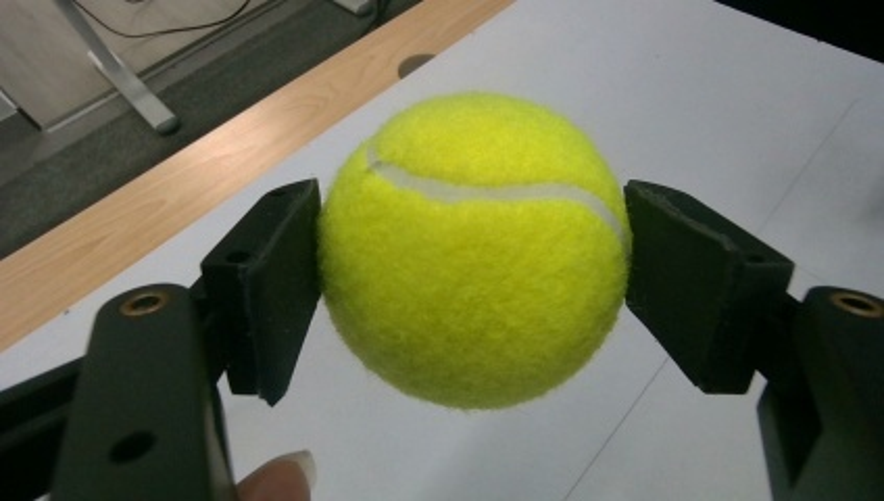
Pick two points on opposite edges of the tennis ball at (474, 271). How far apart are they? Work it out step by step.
True size: about 5.5 cm
Endpoints: (474, 94), (474, 408)
Apparent size = 408 - 94 = 314 px
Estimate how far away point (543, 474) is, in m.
0.233
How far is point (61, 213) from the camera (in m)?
1.224
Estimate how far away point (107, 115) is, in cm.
143.3
